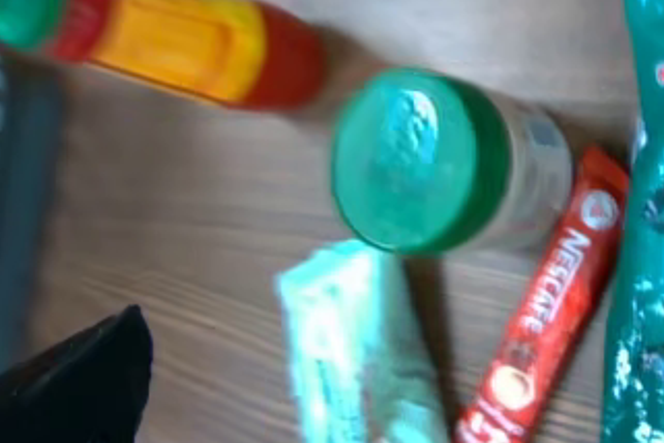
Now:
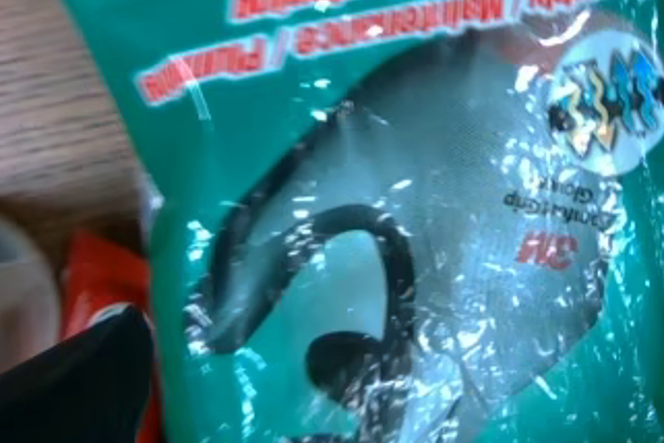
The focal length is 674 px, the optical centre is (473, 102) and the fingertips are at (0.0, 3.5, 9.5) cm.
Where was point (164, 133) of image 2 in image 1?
[662, 102]
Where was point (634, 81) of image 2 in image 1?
out of view
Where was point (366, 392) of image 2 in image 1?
out of view
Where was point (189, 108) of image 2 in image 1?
out of view
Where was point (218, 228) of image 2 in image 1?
out of view
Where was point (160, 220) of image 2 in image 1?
[643, 150]
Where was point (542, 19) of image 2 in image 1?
out of view
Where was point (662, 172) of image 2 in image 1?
out of view
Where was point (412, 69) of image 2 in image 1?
out of view
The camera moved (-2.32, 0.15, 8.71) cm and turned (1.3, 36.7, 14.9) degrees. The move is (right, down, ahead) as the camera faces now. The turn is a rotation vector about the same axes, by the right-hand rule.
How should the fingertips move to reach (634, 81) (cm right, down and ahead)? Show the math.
In image 1: out of view, so can't triangulate
Estimated depth: about 14.6 cm
Right of the camera = (x - centre x) * depth / focal length = (634 - 473) * 14.6 / 674 = 3.5 cm
Down from the camera = (y - centre y) * depth / focal length = (81 - 102) * 14.6 / 674 = -0.5 cm
Offset = (right, down, depth) - fingertips = (3.5, -0.5, 14.6) - (0.0, 3.5, 9.5) = (3.5, -4.0, 5.1) cm
If I closed now, would that point be between the fingertips? no
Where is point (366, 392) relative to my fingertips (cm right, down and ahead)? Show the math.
In image 1: out of view, so can't triangulate
Estimated depth: about 12.9 cm
Right of the camera = (x - centre x) * depth / focal length = (366 - 473) * 12.9 / 674 = -2.0 cm
Down from the camera = (y - centre y) * depth / focal length = (392 - 102) * 12.9 / 674 = 5.6 cm
Offset = (right, down, depth) - fingertips = (-2.0, 5.6, 12.9) - (0.0, 3.5, 9.5) = (-2.0, 2.1, 3.4) cm
If I closed now, would that point be between the fingertips? no
